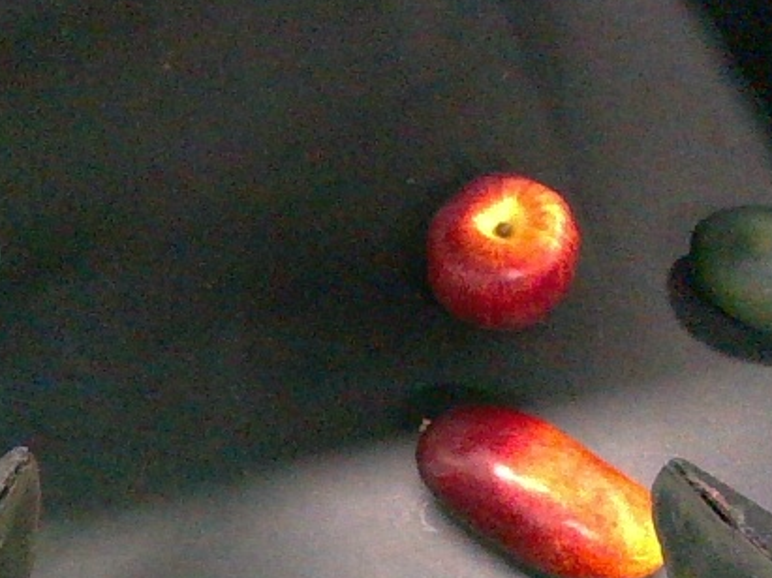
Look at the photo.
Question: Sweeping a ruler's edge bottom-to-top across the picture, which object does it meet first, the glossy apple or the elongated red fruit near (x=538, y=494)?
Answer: The elongated red fruit

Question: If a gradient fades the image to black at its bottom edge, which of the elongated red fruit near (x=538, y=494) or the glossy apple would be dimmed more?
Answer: The elongated red fruit

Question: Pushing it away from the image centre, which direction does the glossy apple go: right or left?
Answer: Right

